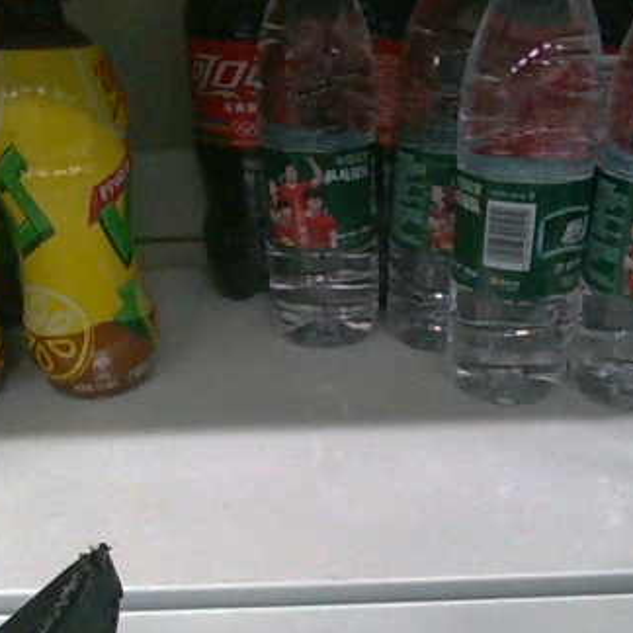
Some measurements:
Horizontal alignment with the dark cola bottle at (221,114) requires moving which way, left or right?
left

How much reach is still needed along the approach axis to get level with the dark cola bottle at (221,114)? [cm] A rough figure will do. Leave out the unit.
40

